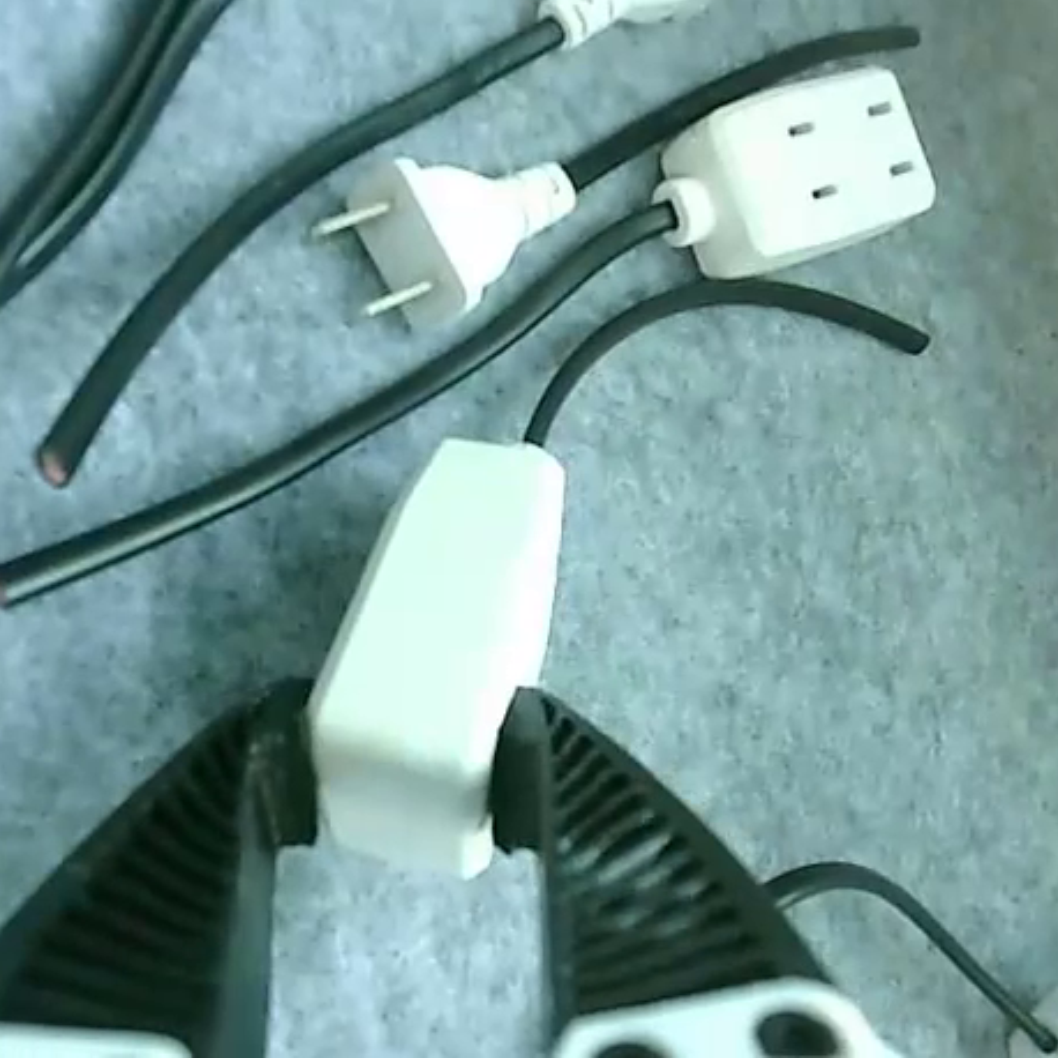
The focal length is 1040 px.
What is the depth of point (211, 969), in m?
0.083
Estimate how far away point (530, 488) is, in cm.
13.0
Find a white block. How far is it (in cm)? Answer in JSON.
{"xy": [440, 622], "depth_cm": 11.5}
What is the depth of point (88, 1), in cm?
14.3
